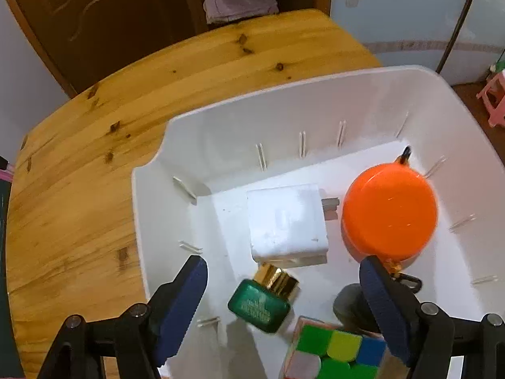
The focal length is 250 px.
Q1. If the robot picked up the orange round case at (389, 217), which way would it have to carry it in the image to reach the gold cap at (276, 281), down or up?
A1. down

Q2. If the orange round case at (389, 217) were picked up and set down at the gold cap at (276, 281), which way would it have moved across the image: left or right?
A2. left

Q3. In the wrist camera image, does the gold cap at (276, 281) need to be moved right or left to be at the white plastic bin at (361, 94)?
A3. right

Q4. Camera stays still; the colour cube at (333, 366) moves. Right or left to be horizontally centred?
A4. left

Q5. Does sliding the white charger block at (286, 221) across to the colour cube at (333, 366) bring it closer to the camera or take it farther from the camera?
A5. closer

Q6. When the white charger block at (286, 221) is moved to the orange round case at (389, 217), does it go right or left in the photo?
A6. right

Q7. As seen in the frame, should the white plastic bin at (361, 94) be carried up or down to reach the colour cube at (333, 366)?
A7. down

